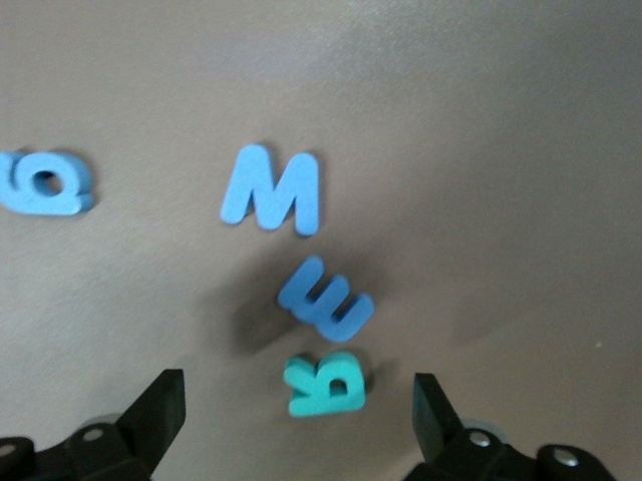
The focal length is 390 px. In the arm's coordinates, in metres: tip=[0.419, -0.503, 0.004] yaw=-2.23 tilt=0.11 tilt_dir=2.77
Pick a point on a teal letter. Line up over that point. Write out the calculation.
Teal letter: pixel (324, 385)
Where the gripper would land: (299, 386)
Gap right in the picture ≈ 0.010 m
Gap up in the picture ≈ 0.000 m
Picture right, in the arm's axes = (cos(yaw), sin(yaw)) = (cos(-2.23), sin(-2.23)) = (-0.612, -0.790)
Picture up, in the arm's axes = (-sin(yaw), cos(yaw)) = (0.790, -0.612)
Move = gap right × picture right + gap up × picture up = 0.010 × (-0.612, -0.790) + 0.000 × (0.790, -0.612) = (-0.006, -0.008) m
Target = tip + move = (0.419, -0.503) + (-0.006, -0.008) = (0.413, -0.511) m
Distance to move = √((-0.006)² + (-0.008)²) = 0.010 m
Lined up already (within 0.02 m)? 0.010 < 0.02, so yes
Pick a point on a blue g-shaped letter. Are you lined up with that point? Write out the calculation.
Blue g-shaped letter: pixel (42, 183)
Where the gripper would land: (299, 386)
Gap right in the picture ≈ -0.097 m
Gap up in the picture ≈ 0.089 m
Picture right, in the arm's axes = (cos(yaw), sin(yaw)) = (cos(-2.23), sin(-2.23)) = (-0.612, -0.790)
Picture up, in the arm's axes = (-sin(yaw), cos(yaw)) = (0.790, -0.612)
Move = gap right × picture right + gap up × picture up = -0.097 × (-0.612, -0.790) + 0.089 × (0.790, -0.612) = (0.130, 0.022) m
Target = tip + move = (0.419, -0.503) + (0.130, 0.022) = (0.549, -0.481) m
Distance to move = √(0.130² + 0.022²) = 0.132 m
Lined up (within 0.02 m)? 0.132 ≥ 0.02, so no
